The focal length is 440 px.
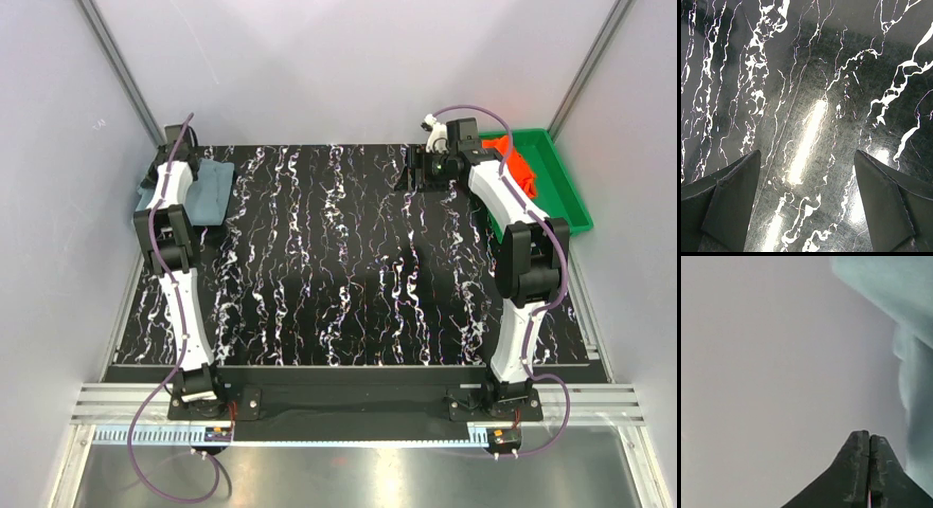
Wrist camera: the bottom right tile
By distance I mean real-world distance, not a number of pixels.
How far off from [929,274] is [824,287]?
0.054 m

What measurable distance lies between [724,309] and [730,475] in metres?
0.067

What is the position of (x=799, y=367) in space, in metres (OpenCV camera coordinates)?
(-0.002, -0.005, 0.168)

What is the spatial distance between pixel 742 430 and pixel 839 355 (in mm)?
46

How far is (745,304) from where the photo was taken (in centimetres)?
14.8

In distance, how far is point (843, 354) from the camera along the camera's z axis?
0.174 metres

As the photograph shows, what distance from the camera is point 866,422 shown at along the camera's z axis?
19.5 centimetres

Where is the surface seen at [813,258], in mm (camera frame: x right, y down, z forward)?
(2, -41, 150)

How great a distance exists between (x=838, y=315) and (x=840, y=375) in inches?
1.01

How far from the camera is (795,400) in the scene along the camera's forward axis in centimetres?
17.4

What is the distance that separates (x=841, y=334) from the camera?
169 mm

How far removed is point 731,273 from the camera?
141 millimetres

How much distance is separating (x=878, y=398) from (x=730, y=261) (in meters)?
0.087

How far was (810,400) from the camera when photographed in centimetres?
17.7

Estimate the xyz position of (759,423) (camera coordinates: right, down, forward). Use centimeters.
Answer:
(-1.7, 1.6, 17.2)

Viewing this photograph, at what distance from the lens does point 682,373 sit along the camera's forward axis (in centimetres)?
15.0

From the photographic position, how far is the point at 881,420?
0.199 meters
